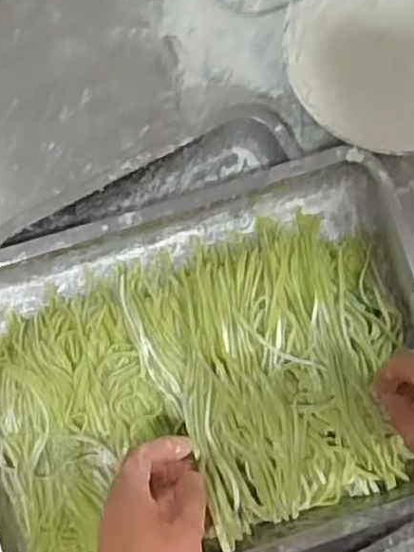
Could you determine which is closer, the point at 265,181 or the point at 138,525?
the point at 138,525

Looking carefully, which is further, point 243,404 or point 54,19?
point 54,19

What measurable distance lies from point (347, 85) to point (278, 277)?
0.21 meters

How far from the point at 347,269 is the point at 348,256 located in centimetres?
1.1

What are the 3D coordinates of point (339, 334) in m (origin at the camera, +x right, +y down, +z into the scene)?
(0.108, 0.048, 0.553)

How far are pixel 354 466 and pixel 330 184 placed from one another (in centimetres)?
23.6

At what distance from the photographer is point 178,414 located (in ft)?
1.78

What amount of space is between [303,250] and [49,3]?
1.148 ft

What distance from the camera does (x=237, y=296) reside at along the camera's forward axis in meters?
0.55

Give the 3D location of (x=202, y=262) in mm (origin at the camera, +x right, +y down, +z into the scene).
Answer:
(-4, -11, 566)

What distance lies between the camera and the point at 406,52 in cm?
63.2

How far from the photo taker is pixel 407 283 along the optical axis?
55.5cm

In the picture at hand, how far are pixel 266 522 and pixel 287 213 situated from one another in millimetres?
253

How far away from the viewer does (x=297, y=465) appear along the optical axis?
1.731ft

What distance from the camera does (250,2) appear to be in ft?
2.14

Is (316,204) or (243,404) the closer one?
(243,404)

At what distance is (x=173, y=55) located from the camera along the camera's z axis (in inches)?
25.88

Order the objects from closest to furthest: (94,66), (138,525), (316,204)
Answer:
(138,525), (316,204), (94,66)

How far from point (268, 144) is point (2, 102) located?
0.25 metres

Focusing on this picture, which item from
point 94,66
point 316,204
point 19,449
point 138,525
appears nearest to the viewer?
point 138,525

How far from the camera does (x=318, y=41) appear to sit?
63.8 centimetres

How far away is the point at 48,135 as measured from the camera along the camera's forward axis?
24.90 inches

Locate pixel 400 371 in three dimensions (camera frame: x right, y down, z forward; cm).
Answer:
(13.4, 6.6, 47.2)
